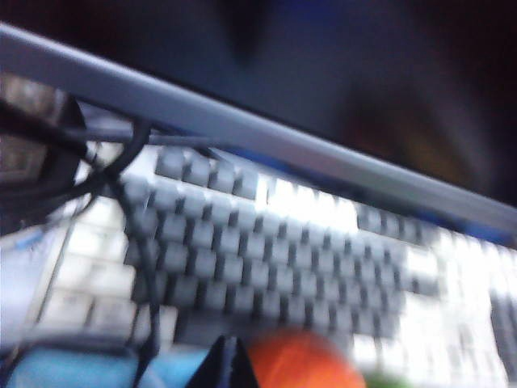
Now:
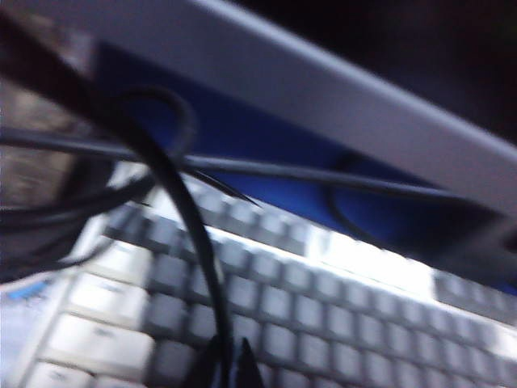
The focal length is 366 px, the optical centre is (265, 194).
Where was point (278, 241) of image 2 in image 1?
[232, 188]
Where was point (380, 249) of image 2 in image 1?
[315, 191]
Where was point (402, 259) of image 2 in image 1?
[331, 199]
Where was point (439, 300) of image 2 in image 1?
[361, 228]
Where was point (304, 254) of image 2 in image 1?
[253, 198]
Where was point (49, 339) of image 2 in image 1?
[58, 273]
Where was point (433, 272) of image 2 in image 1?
[358, 206]
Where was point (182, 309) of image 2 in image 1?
[155, 246]
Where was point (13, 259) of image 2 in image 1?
[15, 215]
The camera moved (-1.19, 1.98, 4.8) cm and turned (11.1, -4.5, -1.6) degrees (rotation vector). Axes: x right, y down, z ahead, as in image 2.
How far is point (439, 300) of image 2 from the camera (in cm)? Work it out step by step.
Match in image 1: (361, 228)
Lens distortion: small
With the camera's turn undone = (361, 228) rotated by (-11.1, 4.5, 1.6) degrees = (395, 307)
Shift in x = 395 - 439 = -44 px
Pixels from centre = 395 - 265 = 130 px
Depth = (focal length * move right - pixels from centre * move ahead) / shift = (366 * (-1.19) - 130 * 4.8) / (-44) = (-435.54 - 624) / (-44) = -1059.54 / (-44) = 24.1 cm
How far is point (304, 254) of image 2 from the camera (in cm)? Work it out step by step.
Match in image 1: (253, 198)
Lens distortion: small
With the camera's turn undone = (253, 198) rotated by (-11.1, 4.5, 1.6) degrees = (281, 270)
Shift in x = 281 - 304 = -23 px
Pixels from centre = 281 - 265 = 16 px
Depth = (focal length * move right - pixels from centre * move ahead) / shift = (366 * (-1.19) - 16 * 4.8) / (-23) = (-435.54 - 76.8) / (-23) = -512.34 / (-23) = 22.3 cm
